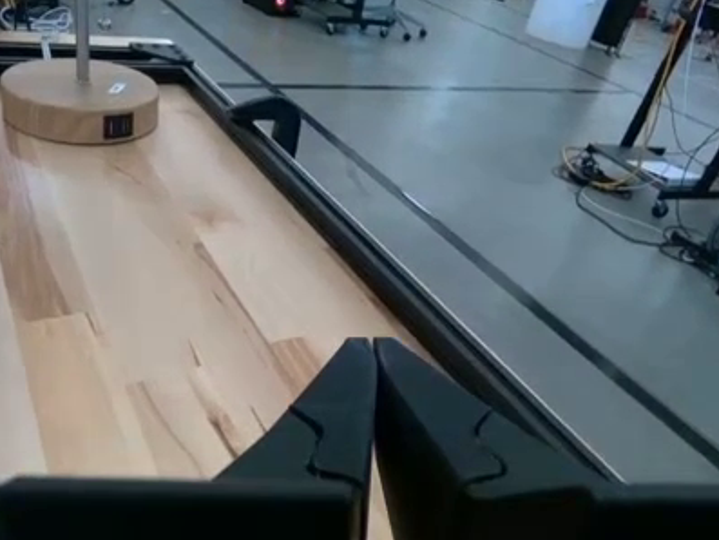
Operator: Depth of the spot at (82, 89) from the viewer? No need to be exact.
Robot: 52 cm
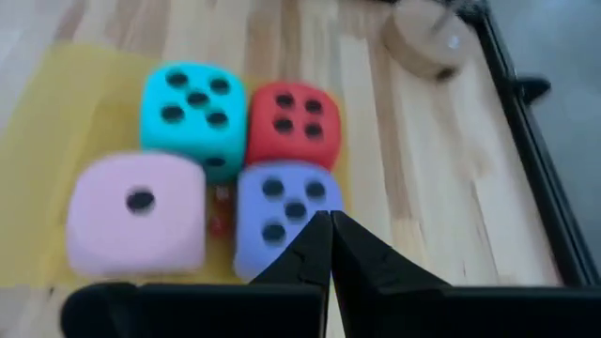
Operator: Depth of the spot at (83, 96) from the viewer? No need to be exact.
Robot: 30 cm
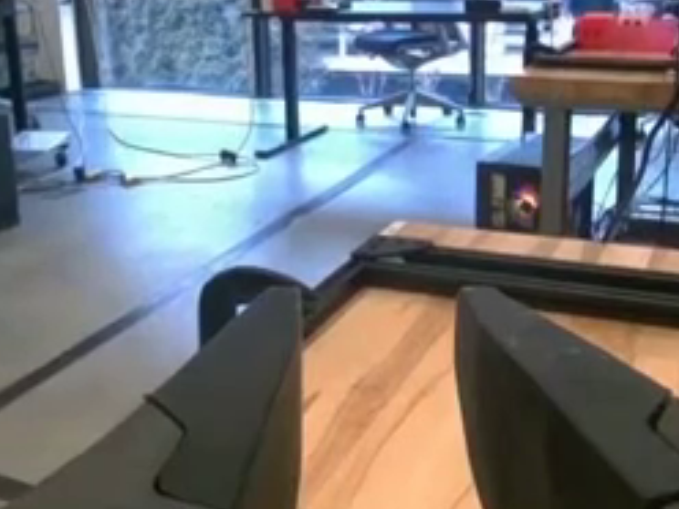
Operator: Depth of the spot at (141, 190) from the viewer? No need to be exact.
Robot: 433 cm
